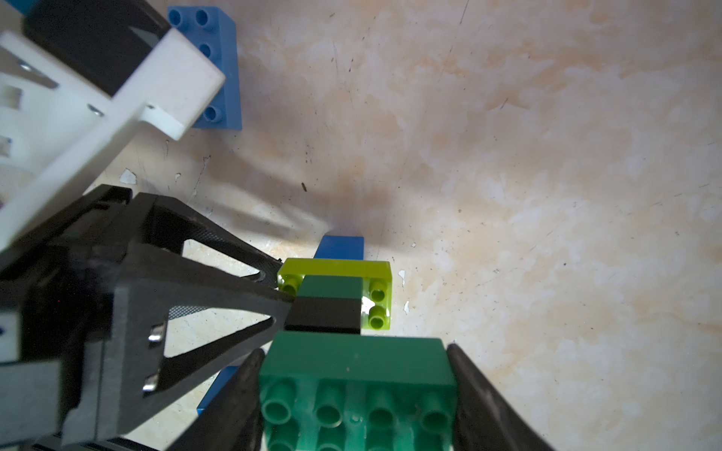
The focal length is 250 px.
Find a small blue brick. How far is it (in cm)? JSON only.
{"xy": [339, 248], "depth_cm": 17.8}
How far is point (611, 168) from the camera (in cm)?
17.2
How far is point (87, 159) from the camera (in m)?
0.081
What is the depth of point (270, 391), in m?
0.079
